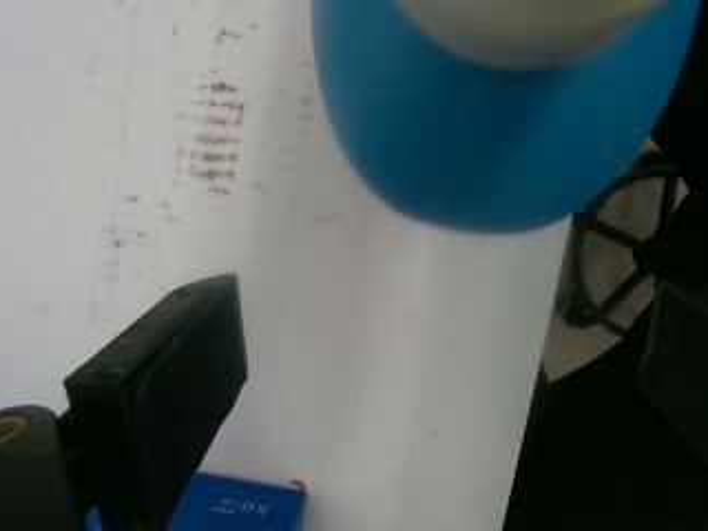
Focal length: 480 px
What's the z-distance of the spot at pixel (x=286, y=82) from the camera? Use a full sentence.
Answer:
The scene depth at the spot at pixel (x=286, y=82) is 315 mm.
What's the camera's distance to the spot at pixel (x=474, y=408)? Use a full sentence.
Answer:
The spot at pixel (x=474, y=408) is at a depth of 322 mm.
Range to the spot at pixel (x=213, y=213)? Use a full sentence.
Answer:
The z-distance from the camera to the spot at pixel (x=213, y=213) is 328 mm.
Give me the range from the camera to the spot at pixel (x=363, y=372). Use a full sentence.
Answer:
In this image, the depth of the spot at pixel (x=363, y=372) is roughly 328 mm.
